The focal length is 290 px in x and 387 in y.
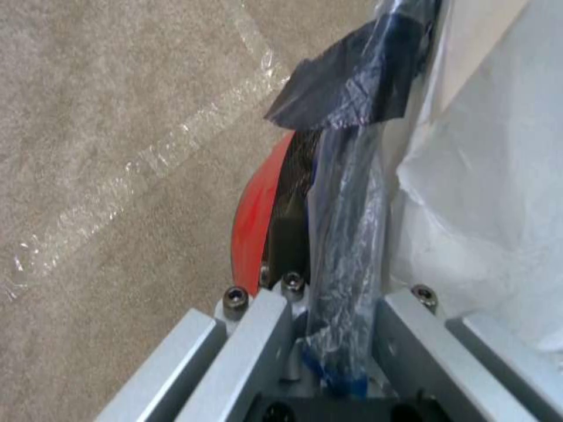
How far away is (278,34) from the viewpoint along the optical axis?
594mm

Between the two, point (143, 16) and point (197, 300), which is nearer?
point (197, 300)

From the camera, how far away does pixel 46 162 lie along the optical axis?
0.38 metres

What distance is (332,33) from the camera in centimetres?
64.8

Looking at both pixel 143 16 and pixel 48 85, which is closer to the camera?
pixel 48 85

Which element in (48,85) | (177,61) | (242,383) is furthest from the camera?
(177,61)

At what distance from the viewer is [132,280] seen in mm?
376

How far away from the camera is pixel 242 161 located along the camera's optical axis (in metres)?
0.48

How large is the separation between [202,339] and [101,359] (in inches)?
13.51

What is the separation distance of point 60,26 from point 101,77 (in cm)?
9.3

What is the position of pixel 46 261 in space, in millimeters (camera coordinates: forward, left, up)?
(352, 288, -49)

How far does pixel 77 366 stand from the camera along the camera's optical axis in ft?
1.09

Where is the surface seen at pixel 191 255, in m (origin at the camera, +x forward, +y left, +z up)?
(0.410, 0.126, -0.050)

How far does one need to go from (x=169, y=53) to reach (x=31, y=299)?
0.34 meters

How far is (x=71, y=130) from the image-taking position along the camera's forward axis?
40.4 centimetres

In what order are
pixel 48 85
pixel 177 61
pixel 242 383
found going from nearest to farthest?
1. pixel 242 383
2. pixel 48 85
3. pixel 177 61

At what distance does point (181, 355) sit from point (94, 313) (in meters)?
0.35

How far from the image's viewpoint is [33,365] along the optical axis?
1.056ft

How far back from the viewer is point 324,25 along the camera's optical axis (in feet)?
2.12

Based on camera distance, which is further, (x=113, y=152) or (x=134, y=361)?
(x=113, y=152)

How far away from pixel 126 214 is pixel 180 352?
371 mm

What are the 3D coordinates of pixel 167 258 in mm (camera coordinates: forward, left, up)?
(398, 155, -52)

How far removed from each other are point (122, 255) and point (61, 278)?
69 mm
